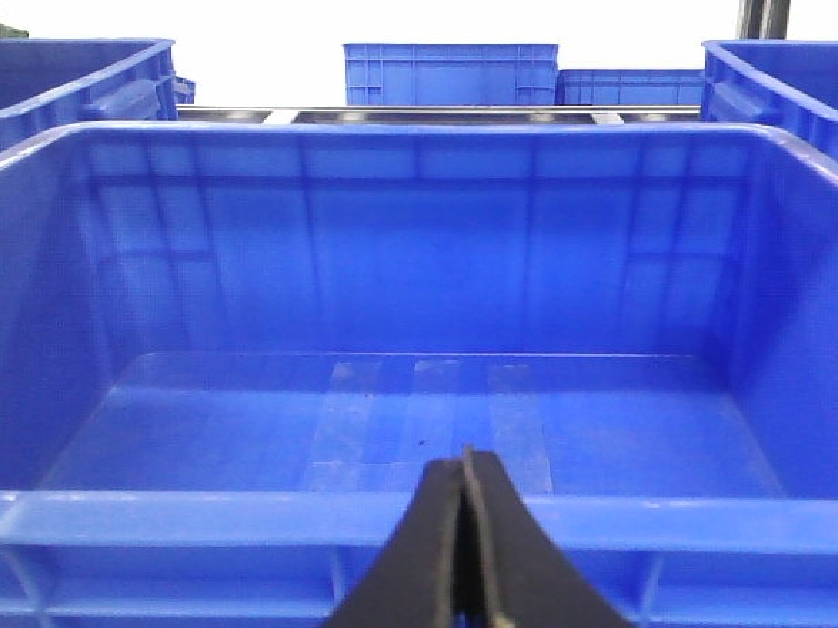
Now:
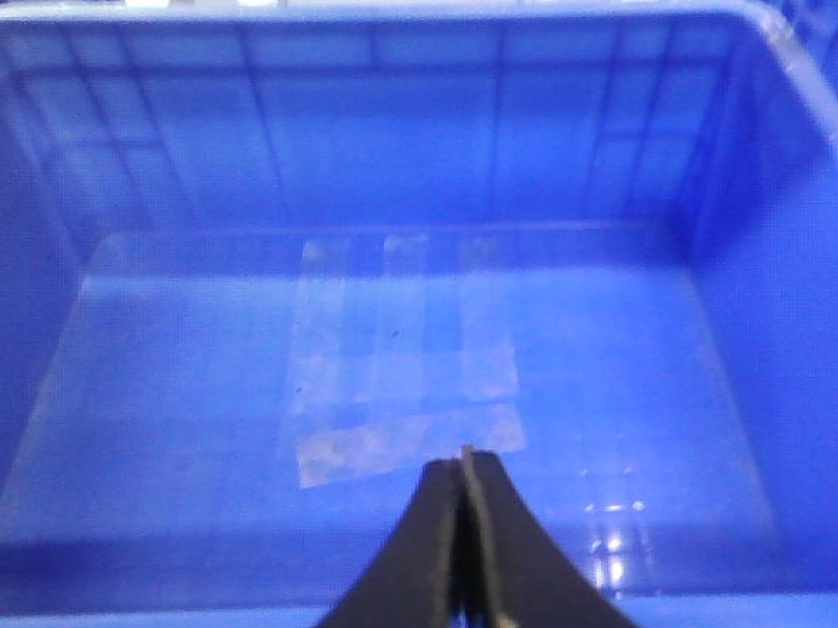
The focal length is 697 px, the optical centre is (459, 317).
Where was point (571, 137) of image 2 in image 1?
[601, 257]
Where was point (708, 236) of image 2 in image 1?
[748, 350]
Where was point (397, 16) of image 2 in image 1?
[440, 133]
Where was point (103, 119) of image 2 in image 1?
[163, 227]
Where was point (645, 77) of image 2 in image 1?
[669, 196]
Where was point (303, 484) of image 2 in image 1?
hidden
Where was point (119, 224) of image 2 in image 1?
[157, 341]
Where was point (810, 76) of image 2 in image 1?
[827, 163]
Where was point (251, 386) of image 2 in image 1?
[263, 485]
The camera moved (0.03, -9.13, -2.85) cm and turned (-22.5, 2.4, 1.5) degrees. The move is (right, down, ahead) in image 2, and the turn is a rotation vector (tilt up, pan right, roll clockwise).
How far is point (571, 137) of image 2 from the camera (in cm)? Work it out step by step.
Same point in image 1: (601, 257)
Lens distortion: small
Corrected for the turn = (601, 257) rotated by (22.5, -2.4, -1.5) degrees = (580, -47)
Parallax in y = -47 - 137 = -184 px
Pixels from centre = -47 - 317 = -364 px
Depth = (focal length · move down - pixels from centre · move ahead) / parallax = (697 · (-9.13) - (-364) · (-2.85)) / (-184) = (-6363.61 - 1037.4) / (-184) = -7401.01 / (-184) = 40.2 cm
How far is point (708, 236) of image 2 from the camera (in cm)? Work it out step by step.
Same point in image 1: (748, 350)
Lens distortion: small
Corrected for the turn = (748, 350) rotated by (22.5, -2.4, -1.5) degrees = (728, 60)
Parallax in y = 60 - 236 = -176 px
Pixels from centre = 60 - 317 = -257 px
Depth = (focal length · move down - pixels from centre · move ahead) / parallax = (697 · (-9.13) - (-257) · (-2.85)) / (-176) = (-6363.61 - 732.45) / (-176) = -7096.06 / (-176) = 40.3 cm
